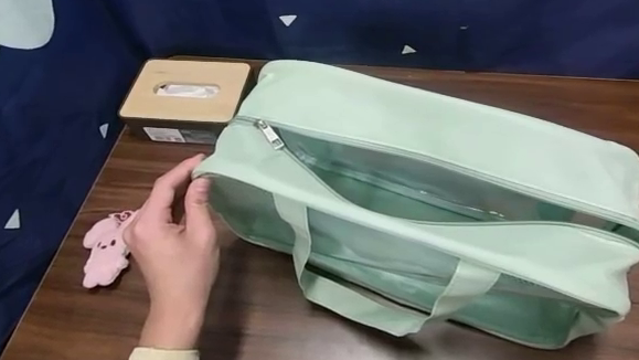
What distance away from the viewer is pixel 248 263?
635 millimetres

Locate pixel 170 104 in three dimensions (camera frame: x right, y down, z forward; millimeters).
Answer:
(-202, -114, 711)

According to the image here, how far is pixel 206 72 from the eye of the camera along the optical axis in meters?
0.731

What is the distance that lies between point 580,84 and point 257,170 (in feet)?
1.811

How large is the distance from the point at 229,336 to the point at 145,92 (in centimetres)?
36.5

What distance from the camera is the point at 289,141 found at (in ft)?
2.199

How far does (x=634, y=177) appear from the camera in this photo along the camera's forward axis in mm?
387

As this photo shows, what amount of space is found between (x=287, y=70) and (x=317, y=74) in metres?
0.038

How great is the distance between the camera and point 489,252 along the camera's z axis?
353mm

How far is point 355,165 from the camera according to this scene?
0.655 meters

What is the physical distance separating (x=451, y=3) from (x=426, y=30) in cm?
6.8

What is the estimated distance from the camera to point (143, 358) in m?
0.420

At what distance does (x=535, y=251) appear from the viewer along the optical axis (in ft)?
1.154

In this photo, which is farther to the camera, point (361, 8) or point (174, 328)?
point (361, 8)

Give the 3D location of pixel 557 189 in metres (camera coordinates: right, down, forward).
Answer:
(0.175, 0.007, 0.377)

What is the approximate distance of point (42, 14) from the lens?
1.890ft

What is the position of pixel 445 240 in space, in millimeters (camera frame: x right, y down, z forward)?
(86, 45, 358)

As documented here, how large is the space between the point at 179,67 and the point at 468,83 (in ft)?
1.362

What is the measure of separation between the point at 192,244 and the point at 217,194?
0.346 feet
